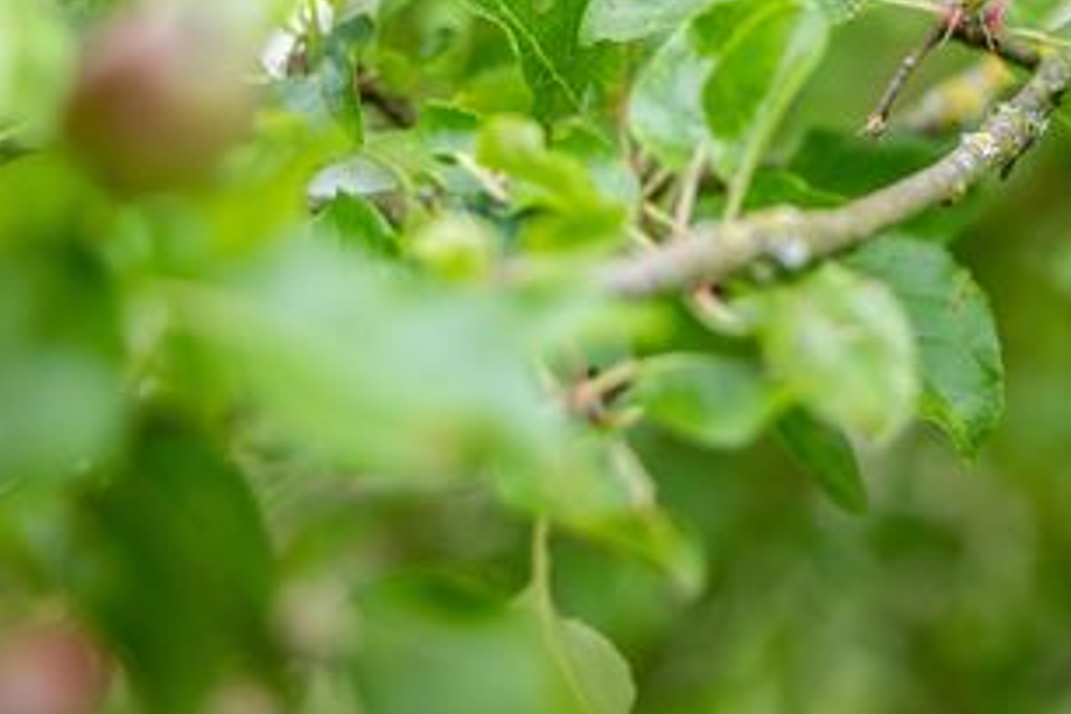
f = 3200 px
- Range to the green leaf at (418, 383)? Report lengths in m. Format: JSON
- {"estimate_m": 0.420}
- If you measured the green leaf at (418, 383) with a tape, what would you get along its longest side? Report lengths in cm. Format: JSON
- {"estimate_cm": 6.8}
